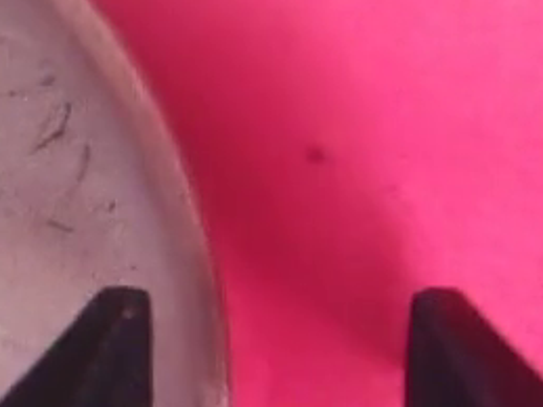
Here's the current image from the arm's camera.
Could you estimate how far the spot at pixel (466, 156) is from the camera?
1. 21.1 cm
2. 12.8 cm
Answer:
2.
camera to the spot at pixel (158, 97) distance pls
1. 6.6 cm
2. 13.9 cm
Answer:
2.
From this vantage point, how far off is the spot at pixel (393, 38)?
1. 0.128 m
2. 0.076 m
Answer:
1.
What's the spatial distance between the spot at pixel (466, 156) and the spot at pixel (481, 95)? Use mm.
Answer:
8 mm
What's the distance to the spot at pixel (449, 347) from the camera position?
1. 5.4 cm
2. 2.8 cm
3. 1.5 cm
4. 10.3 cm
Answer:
4.
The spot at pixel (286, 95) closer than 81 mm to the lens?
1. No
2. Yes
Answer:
1.
